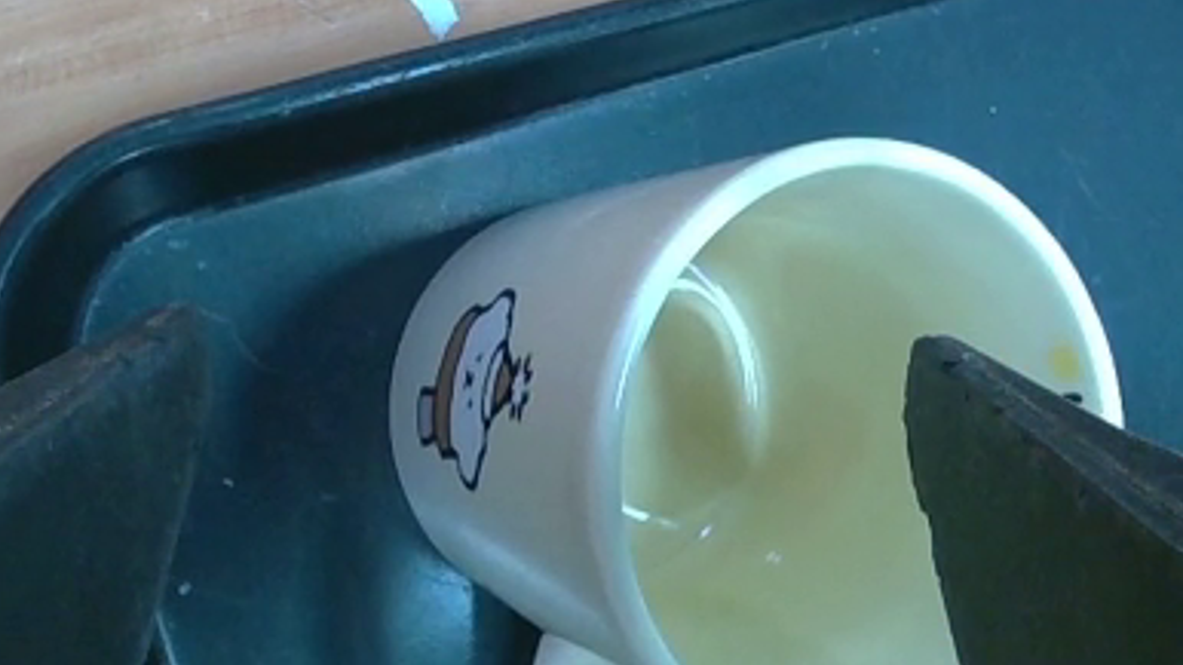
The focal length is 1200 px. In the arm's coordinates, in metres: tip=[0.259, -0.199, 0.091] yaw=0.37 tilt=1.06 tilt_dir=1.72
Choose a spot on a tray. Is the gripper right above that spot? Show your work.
Tray: pixel (1175, 53)
Where the gripper would land: (552, 352)
Gap right in the picture ~ 0.198 m
Gap up in the picture ~ 0.083 m
Picture right, in the arm's axes = (cos(yaw), sin(yaw)) = (cos(0.37), sin(0.37)) = (0.932, 0.362)
Picture up, in the arm's axes = (-sin(yaw), cos(yaw)) = (-0.362, 0.932)
Move = gap right * picture right + gap up * picture up = 0.198 * (0.932, 0.362) + 0.083 * (-0.362, 0.932) = (0.154, 0.149) m
Target = tip + move = (0.259, -0.199) + (0.154, 0.149) = (0.413, -0.050) m
Distance to move = sqrt(0.154**2 + 0.149**2) = 0.214 m
Lined up (within 0.02 m)? 0.214 >= 0.02, so no
